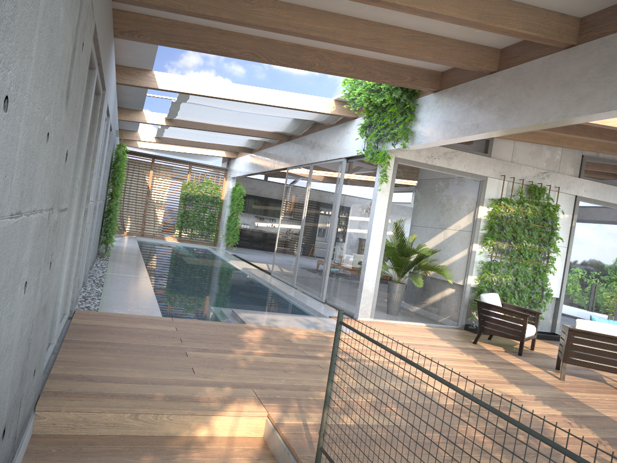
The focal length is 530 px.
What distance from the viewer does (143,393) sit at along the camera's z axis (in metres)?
3.81

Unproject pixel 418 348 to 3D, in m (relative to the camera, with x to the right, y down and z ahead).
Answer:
(1.43, 1.52, 6.96)

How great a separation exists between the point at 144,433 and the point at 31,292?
1.52 metres

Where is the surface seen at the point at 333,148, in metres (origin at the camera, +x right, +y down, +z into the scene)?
(0.49, -1.64, 10.55)

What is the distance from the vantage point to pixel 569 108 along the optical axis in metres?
4.96

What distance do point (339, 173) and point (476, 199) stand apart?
8.35ft

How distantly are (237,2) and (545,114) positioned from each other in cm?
318

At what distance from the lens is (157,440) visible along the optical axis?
11.4ft

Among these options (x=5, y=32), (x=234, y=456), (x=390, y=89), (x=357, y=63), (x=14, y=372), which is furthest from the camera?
(x=390, y=89)

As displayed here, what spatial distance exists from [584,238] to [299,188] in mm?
5956

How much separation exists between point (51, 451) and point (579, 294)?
9.54 meters

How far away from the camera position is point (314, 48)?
6.57 m

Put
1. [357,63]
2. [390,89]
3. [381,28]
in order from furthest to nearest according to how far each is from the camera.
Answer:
[390,89]
[357,63]
[381,28]

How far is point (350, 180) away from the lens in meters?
9.79

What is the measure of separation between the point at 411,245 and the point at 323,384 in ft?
14.8

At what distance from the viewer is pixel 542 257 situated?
947cm

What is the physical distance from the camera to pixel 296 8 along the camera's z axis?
17.3 ft

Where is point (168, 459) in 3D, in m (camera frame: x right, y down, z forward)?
(-0.85, 1.39, 3.26)

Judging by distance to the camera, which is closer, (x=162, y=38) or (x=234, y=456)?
(x=234, y=456)

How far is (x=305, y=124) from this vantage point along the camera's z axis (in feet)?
39.5

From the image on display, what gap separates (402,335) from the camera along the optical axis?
7.70 metres

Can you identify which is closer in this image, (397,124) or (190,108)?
(397,124)

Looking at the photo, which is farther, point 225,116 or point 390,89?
point 225,116
